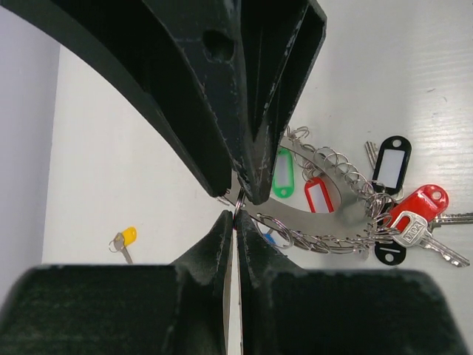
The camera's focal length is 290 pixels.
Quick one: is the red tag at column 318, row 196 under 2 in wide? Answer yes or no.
yes
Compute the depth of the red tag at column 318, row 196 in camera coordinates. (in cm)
26.2
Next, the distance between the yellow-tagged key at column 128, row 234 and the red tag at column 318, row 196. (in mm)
288
